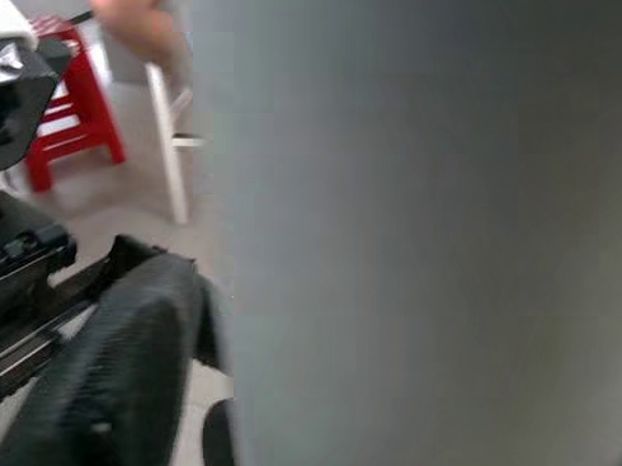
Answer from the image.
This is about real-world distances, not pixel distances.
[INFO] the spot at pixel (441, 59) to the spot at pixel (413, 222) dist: 16 millimeters
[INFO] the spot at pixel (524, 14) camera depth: 42 millimeters
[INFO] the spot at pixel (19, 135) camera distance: 133 millimeters
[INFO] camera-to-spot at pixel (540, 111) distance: 46 millimeters
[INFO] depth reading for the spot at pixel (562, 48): 44 millimeters
